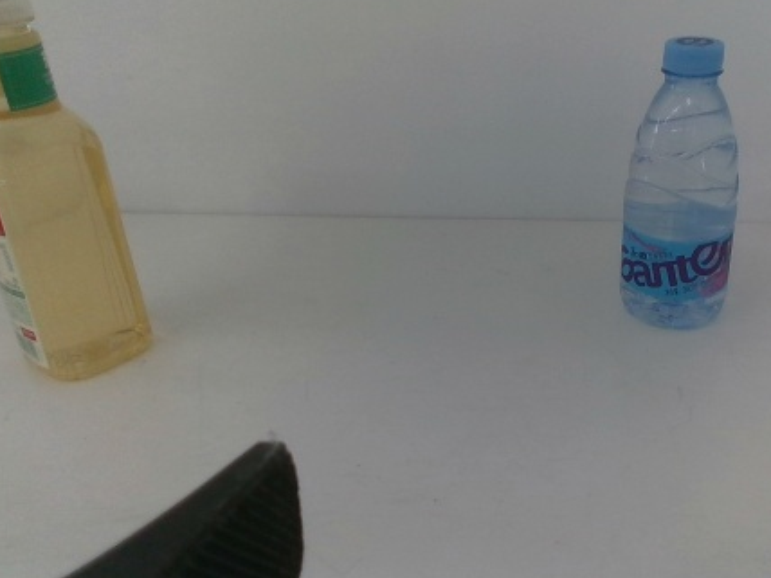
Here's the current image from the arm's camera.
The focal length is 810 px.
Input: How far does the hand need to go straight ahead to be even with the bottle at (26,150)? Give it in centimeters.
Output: 28.8
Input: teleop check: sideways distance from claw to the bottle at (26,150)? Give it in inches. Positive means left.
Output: +9.3
